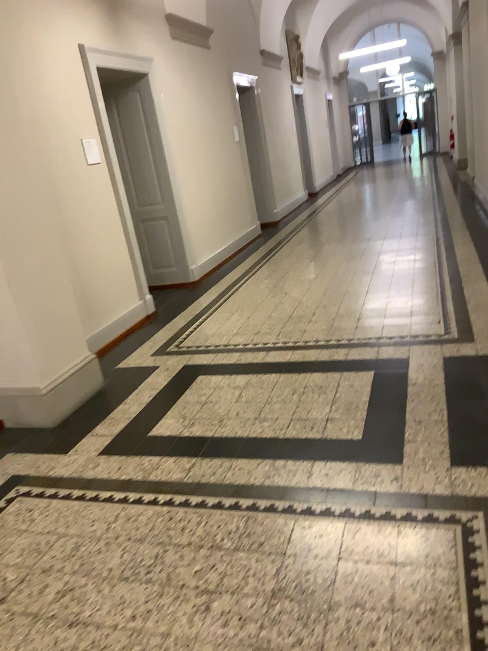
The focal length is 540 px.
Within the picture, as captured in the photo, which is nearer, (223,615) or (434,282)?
(223,615)

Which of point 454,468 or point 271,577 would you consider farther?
point 454,468

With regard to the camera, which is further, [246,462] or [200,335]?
[200,335]

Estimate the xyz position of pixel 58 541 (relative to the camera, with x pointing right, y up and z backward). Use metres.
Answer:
(-0.80, -0.93, -2.31)

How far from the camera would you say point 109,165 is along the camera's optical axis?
4918 millimetres

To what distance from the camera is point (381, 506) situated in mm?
2203

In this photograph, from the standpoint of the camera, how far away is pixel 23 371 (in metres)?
3.35

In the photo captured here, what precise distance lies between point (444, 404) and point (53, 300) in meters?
2.45

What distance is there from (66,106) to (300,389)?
3073mm

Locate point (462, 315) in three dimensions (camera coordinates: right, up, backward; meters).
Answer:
(1.64, 0.06, -4.07)

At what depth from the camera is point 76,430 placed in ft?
10.8

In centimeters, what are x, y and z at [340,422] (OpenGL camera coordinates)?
(51, -53, -290)

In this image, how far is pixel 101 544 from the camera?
225 cm

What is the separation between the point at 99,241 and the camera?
4.75 meters

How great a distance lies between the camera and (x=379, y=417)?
288cm

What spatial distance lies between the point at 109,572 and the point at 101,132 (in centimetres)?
394

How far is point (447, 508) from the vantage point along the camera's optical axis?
6.97ft

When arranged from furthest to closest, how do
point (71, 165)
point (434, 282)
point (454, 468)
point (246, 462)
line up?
point (434, 282), point (71, 165), point (246, 462), point (454, 468)

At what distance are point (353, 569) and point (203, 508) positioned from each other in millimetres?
736

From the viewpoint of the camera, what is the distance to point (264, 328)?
4.52m

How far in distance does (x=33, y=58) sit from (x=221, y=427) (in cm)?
311

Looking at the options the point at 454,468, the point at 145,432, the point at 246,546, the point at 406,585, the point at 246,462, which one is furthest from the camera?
the point at 145,432

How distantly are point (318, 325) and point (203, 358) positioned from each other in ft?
3.19
